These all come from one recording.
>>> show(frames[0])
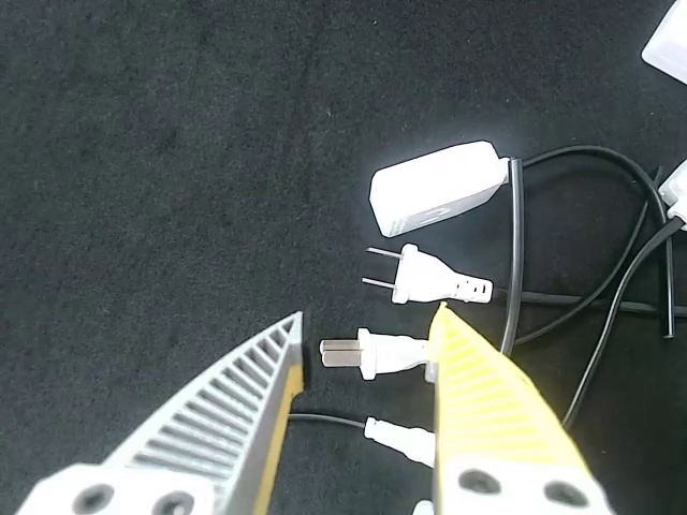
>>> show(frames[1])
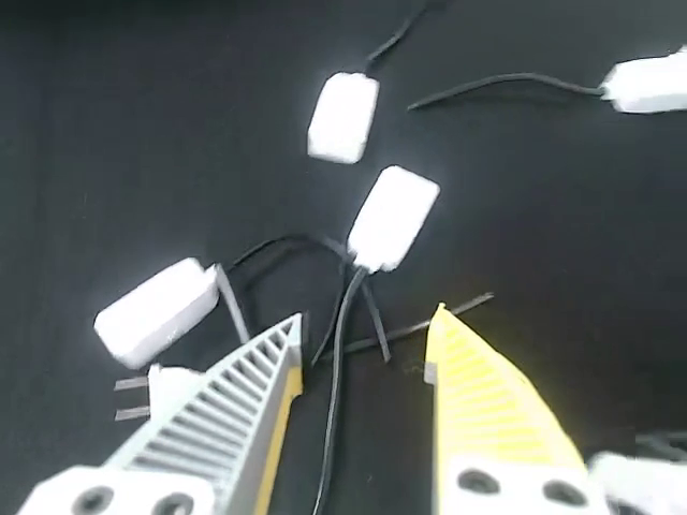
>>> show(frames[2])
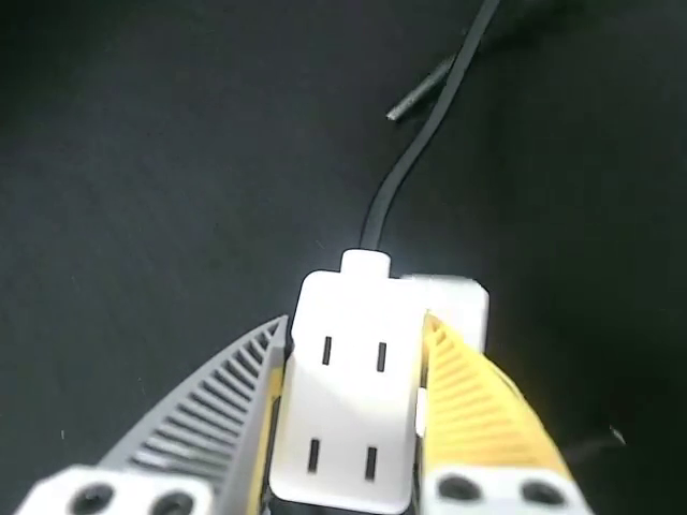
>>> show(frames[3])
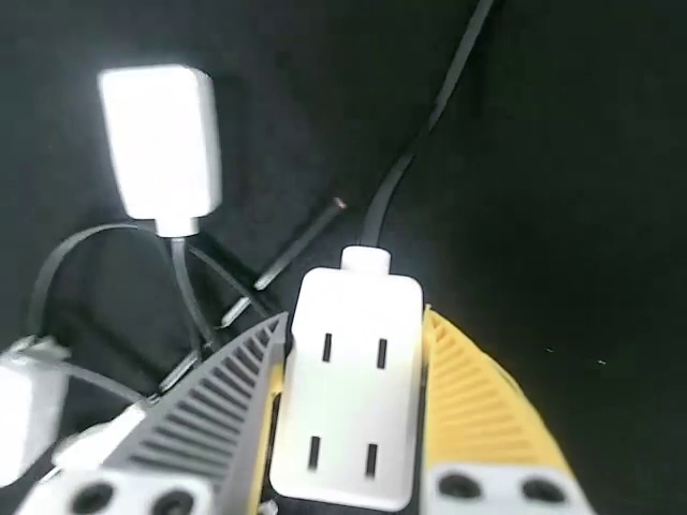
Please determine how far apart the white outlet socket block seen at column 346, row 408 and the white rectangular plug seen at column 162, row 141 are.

0.098 metres

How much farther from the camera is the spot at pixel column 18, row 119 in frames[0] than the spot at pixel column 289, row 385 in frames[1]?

0.108 metres

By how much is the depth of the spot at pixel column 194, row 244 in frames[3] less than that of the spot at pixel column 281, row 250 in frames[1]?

0.076 metres

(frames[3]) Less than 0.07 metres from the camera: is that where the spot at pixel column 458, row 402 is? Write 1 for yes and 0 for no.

0

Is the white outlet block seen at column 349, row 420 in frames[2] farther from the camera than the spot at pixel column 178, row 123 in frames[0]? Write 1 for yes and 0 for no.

0

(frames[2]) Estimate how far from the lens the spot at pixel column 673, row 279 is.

0.168 metres

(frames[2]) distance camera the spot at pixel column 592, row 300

0.172 metres

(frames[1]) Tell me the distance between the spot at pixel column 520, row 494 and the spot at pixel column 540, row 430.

0.018 metres

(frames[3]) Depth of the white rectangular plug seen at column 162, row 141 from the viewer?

0.152 metres

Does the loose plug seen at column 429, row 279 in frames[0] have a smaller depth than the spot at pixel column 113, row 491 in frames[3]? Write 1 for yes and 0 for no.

0

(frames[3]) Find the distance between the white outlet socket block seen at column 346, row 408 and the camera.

0.114 metres

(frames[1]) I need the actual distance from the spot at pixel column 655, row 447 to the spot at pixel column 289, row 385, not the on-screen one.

0.207 metres

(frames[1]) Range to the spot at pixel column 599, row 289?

0.262 metres

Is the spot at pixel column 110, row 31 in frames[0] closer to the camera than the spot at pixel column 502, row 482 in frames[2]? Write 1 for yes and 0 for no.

0

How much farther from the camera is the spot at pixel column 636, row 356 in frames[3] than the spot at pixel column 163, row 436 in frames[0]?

0.102 metres

